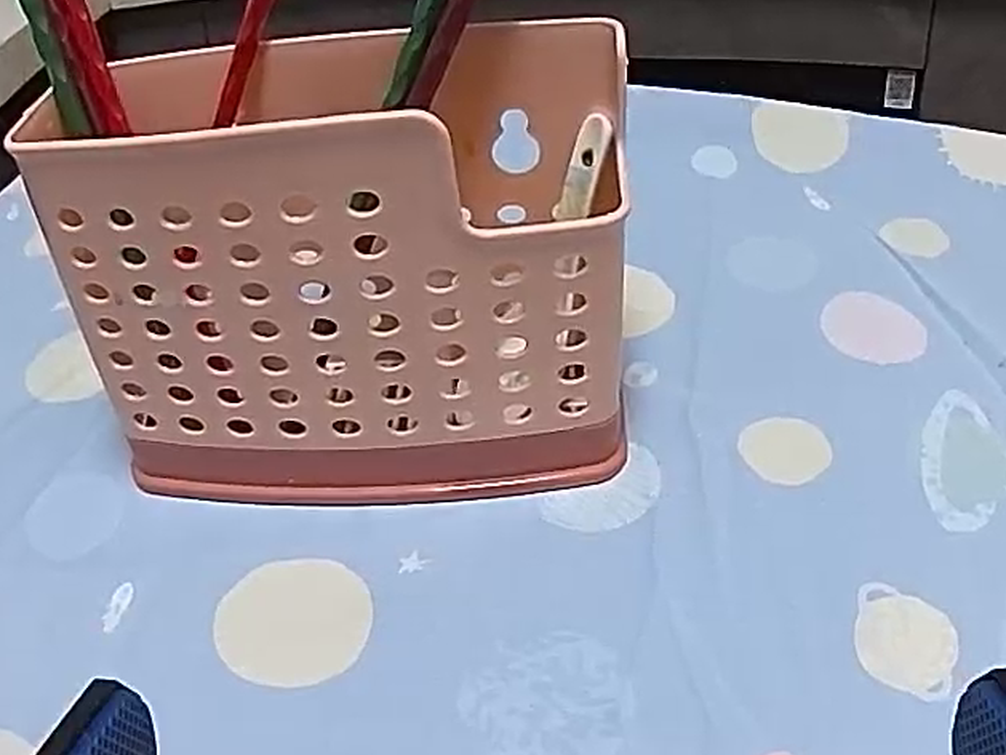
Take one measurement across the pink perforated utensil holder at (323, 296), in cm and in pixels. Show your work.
True span ≈ 15.7 cm
Edges: (311, 37), (345, 502)
Span in the image = √((345 - 311)² + (502 - 37)²) = 466 px
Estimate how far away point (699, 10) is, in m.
0.71
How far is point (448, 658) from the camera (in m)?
0.29
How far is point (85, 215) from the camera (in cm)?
26.7
